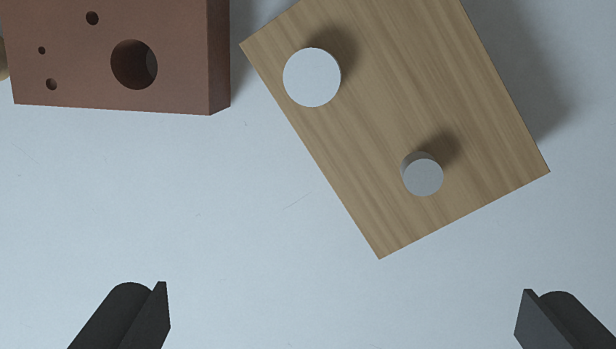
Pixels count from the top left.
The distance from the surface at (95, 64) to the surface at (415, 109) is 18.9 cm.
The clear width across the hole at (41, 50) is 0.5 cm.
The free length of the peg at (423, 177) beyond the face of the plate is 1.8 cm.
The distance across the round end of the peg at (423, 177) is 2.1 cm.
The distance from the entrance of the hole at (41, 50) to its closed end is 0.3 cm.
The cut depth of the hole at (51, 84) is 0.4 cm.
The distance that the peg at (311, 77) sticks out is 1.6 cm.
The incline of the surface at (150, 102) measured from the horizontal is 0°.
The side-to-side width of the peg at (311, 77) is 3.1 cm.
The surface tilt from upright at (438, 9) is 90°.
